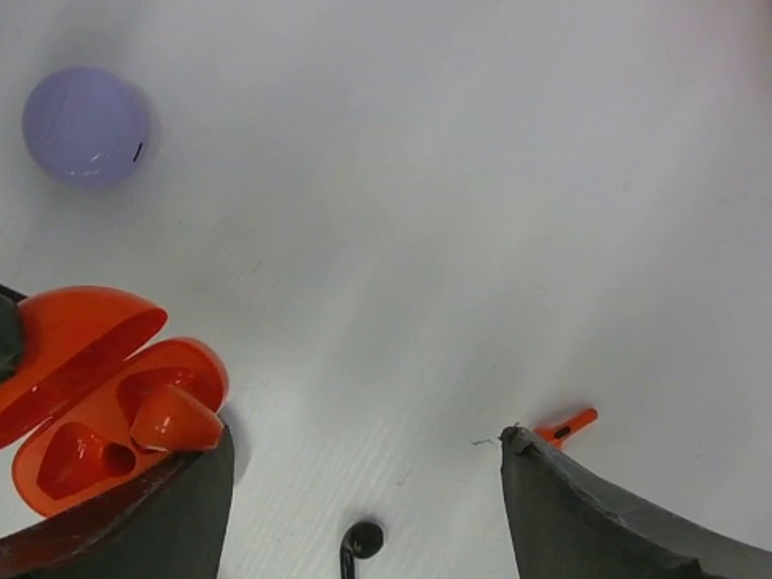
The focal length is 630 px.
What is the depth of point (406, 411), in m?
0.27
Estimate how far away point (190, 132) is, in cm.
26.7
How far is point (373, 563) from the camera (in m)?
0.27
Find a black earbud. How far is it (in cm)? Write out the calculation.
Pixel: (365, 539)
Edges: (341, 575), (374, 524)
Size in the image = √((374 - 341)² + (575 - 524)²) = 61 px
Physical size ≈ 2.6 cm
Depth = focal length · physical size / size in the image = 630 · 2.6 / 61 = 26.9 cm
